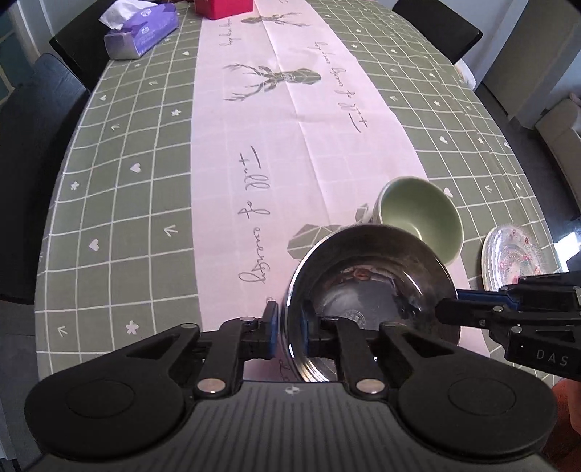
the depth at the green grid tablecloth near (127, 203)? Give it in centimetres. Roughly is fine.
The green grid tablecloth near (127, 203) sits about 28 centimetres away.
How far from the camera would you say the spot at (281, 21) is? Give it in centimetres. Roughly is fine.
Roughly 48 centimetres from the viewpoint.
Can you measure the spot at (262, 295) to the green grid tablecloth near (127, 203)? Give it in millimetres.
I get 193 millimetres.
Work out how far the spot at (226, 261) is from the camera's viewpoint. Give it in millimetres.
It's 262 millimetres away.
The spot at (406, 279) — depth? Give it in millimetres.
It's roughly 193 millimetres from the lens.
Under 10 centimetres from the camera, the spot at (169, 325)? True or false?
false
